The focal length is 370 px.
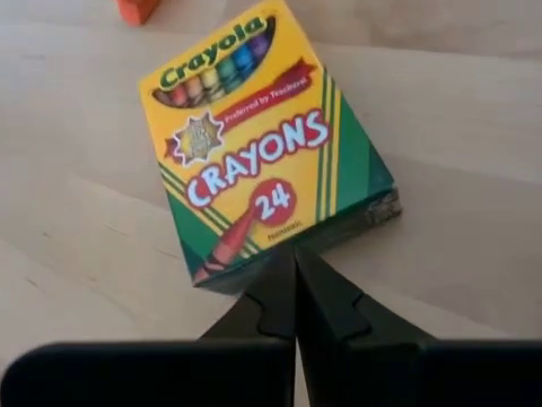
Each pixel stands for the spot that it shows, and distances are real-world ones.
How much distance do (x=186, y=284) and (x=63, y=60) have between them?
0.590 ft

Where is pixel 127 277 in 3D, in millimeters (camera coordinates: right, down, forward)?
(-65, 33, 163)

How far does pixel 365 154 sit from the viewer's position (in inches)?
4.43

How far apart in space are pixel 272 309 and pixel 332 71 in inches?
4.79

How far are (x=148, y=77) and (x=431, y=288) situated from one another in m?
0.139

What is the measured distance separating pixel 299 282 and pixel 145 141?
0.436 feet

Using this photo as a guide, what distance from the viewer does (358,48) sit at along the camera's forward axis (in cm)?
15.8

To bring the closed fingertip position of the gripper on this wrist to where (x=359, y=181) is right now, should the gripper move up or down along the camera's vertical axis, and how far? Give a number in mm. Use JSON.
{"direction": "up", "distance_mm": 24}

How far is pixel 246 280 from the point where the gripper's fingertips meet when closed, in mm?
26

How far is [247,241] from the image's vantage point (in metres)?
0.116

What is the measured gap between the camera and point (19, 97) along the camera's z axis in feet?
0.776

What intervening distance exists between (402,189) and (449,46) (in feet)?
0.202

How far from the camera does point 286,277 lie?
83 mm

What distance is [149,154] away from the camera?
0.181 metres

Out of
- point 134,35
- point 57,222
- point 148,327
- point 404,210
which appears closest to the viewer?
point 404,210

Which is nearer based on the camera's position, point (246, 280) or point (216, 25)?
point (246, 280)

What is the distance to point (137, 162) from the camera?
0.182 metres

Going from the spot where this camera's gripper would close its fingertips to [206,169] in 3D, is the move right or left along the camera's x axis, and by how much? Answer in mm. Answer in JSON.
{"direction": "left", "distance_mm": 31}

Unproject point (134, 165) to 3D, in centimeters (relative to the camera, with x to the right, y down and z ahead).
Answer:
(-6.9, -1.9, 18.2)

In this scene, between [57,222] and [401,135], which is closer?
[401,135]

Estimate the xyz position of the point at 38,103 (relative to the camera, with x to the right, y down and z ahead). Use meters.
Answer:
(-0.148, -0.064, 0.227)

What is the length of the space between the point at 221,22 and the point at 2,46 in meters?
0.191

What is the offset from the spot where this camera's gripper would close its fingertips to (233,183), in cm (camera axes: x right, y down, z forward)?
(-2.1, -2.5, 1.5)

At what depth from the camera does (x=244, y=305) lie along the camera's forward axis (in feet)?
0.225

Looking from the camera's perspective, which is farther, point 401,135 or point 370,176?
point 401,135

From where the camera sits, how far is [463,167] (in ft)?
0.421

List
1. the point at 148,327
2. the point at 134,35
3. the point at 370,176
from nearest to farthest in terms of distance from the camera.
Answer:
the point at 370,176, the point at 148,327, the point at 134,35
